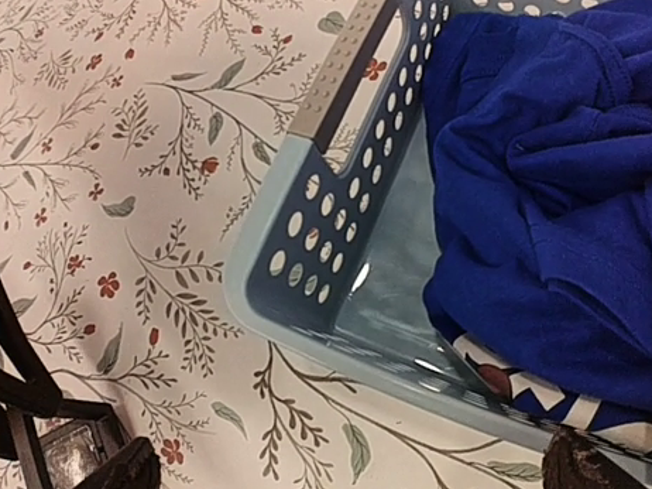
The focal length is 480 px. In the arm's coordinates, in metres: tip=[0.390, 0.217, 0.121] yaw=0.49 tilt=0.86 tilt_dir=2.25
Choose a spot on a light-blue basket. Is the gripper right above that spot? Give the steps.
Light-blue basket: pixel (335, 252)
Spot straight below the gripper: (408, 435)
Error right in the image ~ -0.023 m
Error up in the image ~ 0.077 m
Image right, in the arm's axes = (cos(yaw), sin(yaw)) = (cos(0.49), sin(0.49)) = (0.882, 0.471)
Image up, in the arm's axes = (-sin(yaw), cos(yaw)) = (-0.471, 0.882)
Move = error right * image right + error up * image up = -0.023 * (0.882, 0.471) + 0.077 * (-0.471, 0.882) = (-0.057, 0.057) m
New position = tip + move = (0.390, 0.217) + (-0.057, 0.057) = (0.333, 0.274) m
Distance to move = sqrt((-0.057)**2 + 0.057**2) = 0.081 m
Lined up (within 0.02 m)? 0.081 >= 0.02, so no
